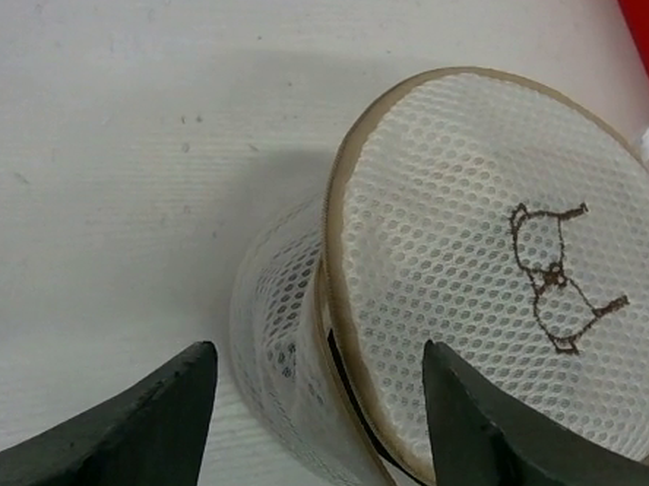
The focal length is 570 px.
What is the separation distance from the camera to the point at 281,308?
21.7 centimetres

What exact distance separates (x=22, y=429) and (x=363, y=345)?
7.06 inches

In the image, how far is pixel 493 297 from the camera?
0.192 metres

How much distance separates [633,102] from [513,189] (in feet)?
0.863

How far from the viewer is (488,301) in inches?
7.55

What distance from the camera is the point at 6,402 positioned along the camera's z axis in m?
0.259

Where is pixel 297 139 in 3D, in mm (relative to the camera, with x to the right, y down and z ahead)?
(-14, -56, 309)

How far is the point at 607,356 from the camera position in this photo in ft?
0.659

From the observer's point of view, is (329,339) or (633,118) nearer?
(329,339)

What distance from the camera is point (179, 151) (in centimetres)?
28.7

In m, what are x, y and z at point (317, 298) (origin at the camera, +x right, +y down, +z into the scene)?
(-0.002, 0.018, 0.183)

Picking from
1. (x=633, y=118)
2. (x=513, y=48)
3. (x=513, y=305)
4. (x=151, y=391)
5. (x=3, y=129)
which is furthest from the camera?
(x=633, y=118)

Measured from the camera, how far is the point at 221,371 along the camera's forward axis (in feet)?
0.961

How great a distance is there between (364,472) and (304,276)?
72 millimetres

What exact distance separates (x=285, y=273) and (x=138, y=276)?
9.2 centimetres

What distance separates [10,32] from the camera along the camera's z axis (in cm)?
26.3

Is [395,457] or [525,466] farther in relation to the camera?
[395,457]

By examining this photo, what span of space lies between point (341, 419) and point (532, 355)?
71 millimetres

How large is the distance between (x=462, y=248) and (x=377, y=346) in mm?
45

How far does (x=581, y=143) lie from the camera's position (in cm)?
21.5

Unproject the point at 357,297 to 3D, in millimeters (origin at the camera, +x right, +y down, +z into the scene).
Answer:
(10, 17, 176)

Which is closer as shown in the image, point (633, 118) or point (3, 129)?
point (3, 129)

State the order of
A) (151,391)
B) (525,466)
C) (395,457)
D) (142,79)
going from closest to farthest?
(525,466) < (151,391) < (395,457) < (142,79)
